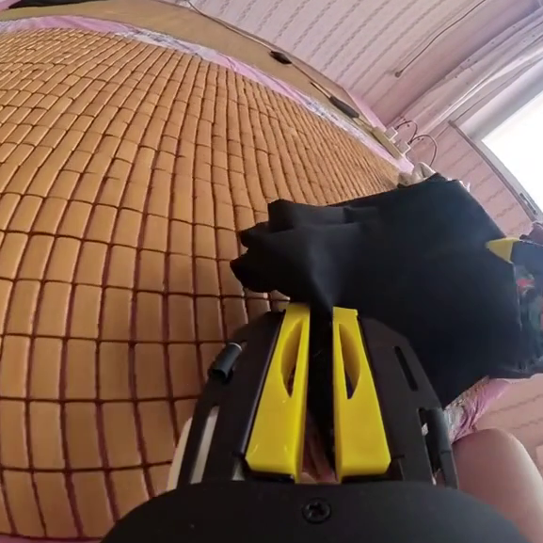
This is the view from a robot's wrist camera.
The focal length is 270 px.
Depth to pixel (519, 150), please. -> 1.300 m
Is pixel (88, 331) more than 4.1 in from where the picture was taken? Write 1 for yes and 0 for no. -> 1
